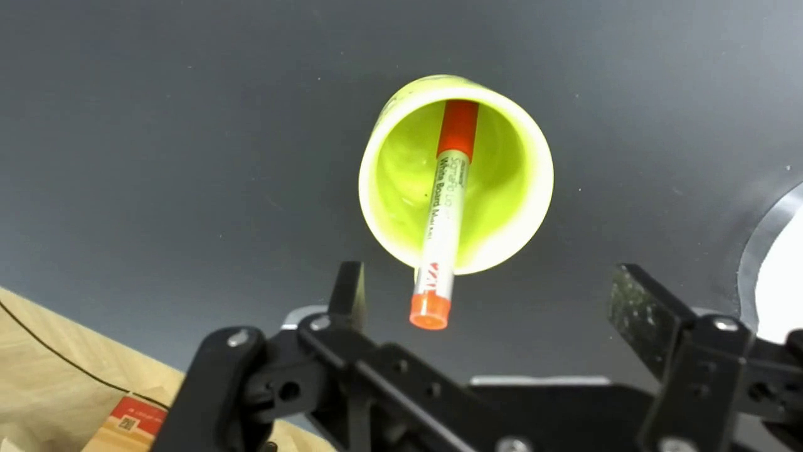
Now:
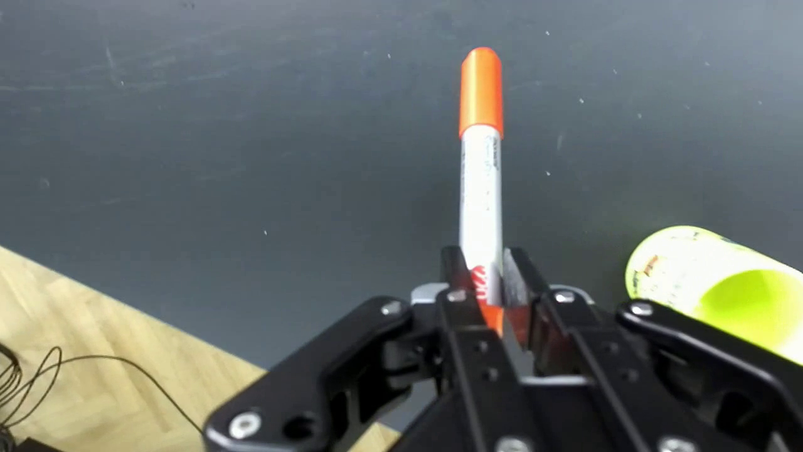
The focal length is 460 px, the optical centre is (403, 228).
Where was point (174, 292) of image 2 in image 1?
out of view
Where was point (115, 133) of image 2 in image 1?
out of view
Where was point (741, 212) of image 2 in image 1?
[517, 77]
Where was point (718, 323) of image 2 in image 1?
[464, 217]
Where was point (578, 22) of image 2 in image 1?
out of view
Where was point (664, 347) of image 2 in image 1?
on the gripper
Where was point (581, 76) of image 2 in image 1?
out of view
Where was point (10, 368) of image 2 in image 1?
out of view
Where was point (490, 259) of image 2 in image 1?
moved
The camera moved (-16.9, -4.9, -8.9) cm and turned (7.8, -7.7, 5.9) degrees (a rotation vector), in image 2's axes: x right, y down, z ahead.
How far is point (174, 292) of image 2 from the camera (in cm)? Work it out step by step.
In image 1: out of view, so can't triangulate
Depth ≈ 43.3 cm
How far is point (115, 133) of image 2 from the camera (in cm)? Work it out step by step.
In image 1: out of view, so can't triangulate
Depth ≈ 39.7 cm
